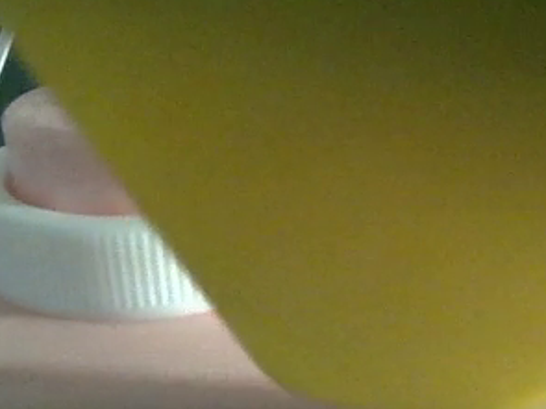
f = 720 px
Depth estimate for pixel x=193, y=402, please. Give it in centimeters. 4.9 cm
Find the depth of pixel x=54, y=402. Give it in centimeters. 5.0 cm
Is the camera more than 10 cm away from pixel x=76, y=193? Yes or no? no
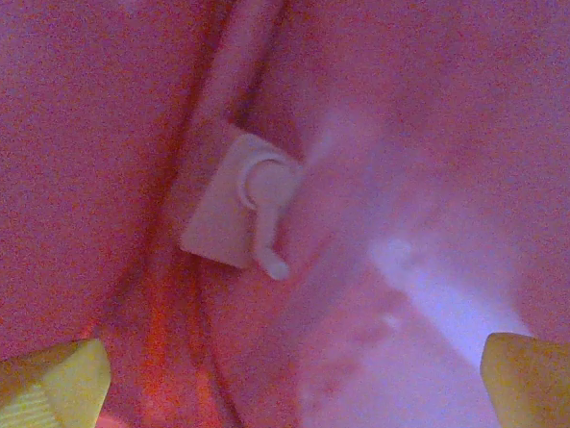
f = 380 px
Depth estimate for pixel x=524, y=409, please. Give it in centimeters. 7.8 cm
Find the depth of pixel x=532, y=376. Give it in centimeters. 7.5 cm
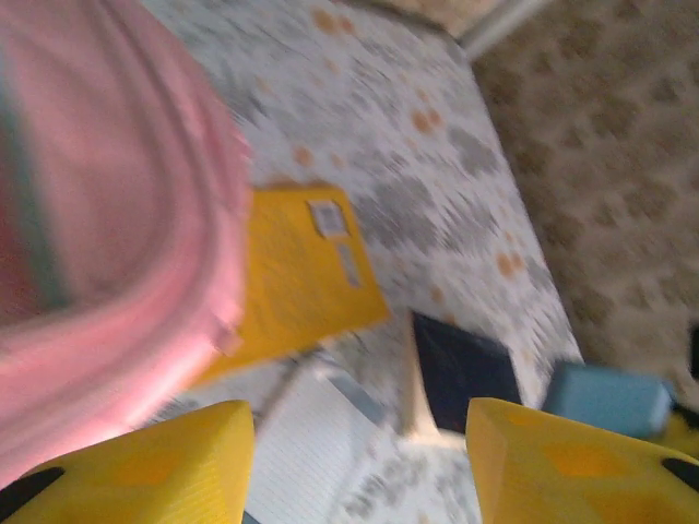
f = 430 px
Depth estimate for pixel x=566, y=137, please. Give it in centimeters. 71.5 cm
Find the depth of pixel x=570, y=217. Give it in centimeters. 72.9 cm
